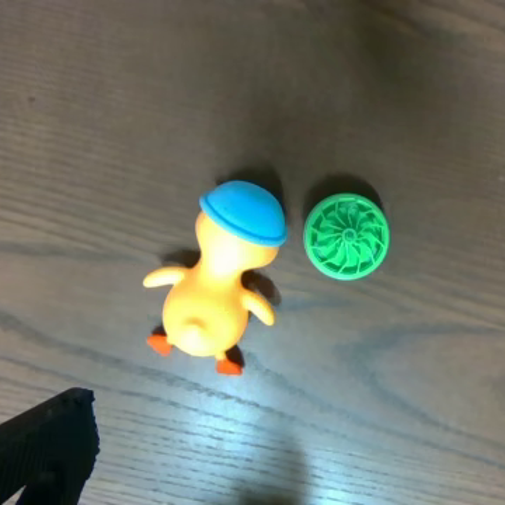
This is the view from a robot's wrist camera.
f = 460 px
Projected onto the approach axis, the distance from the fingertips to the small orange-yellow duck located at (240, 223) comes to 16 cm.
The round green ribbed disc lies ahead of the gripper tips, along the gripper axis, by 18 cm.
The lateral move that lines the hand up with the small orange-yellow duck is 4 cm left.
